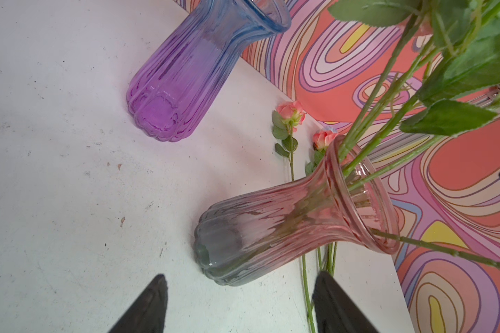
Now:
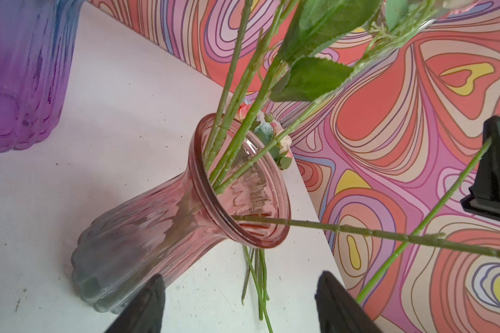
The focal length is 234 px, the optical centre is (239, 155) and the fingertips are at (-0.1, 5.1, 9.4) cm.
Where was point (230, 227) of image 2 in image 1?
[360, 225]
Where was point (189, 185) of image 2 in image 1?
[321, 186]
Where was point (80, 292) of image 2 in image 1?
[198, 258]
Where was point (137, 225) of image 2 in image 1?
[252, 215]
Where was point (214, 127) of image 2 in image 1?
[342, 145]
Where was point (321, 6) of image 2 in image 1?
[467, 62]
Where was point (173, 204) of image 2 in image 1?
[291, 203]
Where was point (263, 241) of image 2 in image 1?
[382, 245]
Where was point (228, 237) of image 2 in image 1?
[347, 236]
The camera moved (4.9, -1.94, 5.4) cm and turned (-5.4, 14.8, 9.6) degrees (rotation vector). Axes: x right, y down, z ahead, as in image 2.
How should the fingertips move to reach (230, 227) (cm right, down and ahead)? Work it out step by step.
Match in image 1: (360, 225)
Lens distortion: small
Without the rotation = (360, 225) rotated by (5.4, -14.8, -9.6) degrees = (297, 182)
Shift in x = 297 - 230 = 67 px
Pixels from centre = 297 - 239 = 58 px
Depth = (focal length * move right - pixels from centre * move ahead) / shift = (234 * 4.9 - 58 * 5.4) / 67 = (1146.6 - 313.2) / 67 = 833.4 / 67 = 12.4 cm
Right of the camera ≈ -0.5 cm
Down from the camera ≈ 3.6 cm
Offset = (right, down, depth) - fingertips = (-0.5, 3.6, 12.4) - (-0.1, 5.1, 9.4) = (-0.4, -1.5, 3.0) cm
Between the fingers? no
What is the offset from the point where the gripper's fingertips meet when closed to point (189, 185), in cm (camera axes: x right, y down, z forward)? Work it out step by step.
Match in image 1: (321, 186)
Lens distortion: small
Without the rotation = (321, 186) rotated by (5.4, -14.8, -9.6) degrees = (259, 154)
Shift in x = 259 - 189 = 70 px
Pixels from centre = 259 - 239 = 20 px
Depth = (focal length * move right - pixels from centre * move ahead) / shift = (234 * 4.9 - 20 * 5.4) / 70 = (1146.6 - 108) / 70 = 1038.6 / 70 = 14.8 cm
Right of the camera = (x - centre x) * depth / focal length = (189 - 239) * 14.8 / 234 = -3.2 cm
Down from the camera = (y - centre y) * depth / focal length = (185 - 155) * 14.8 / 234 = 1.9 cm
Offset = (right, down, depth) - fingertips = (-3.2, 1.9, 14.8) - (-0.1, 5.1, 9.4) = (-3.1, -3.2, 5.4) cm
Between the fingers? no
